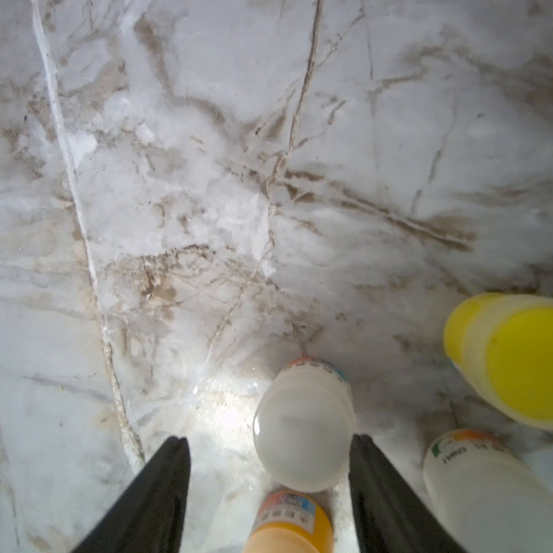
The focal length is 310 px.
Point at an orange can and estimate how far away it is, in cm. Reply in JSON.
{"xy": [292, 522], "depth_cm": 11.6}
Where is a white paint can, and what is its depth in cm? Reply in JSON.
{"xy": [305, 430], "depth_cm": 10.3}
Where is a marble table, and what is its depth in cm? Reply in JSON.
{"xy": [168, 192], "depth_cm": 15.0}
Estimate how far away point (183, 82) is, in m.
0.149
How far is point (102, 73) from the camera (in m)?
0.160
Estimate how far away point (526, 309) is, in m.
0.086
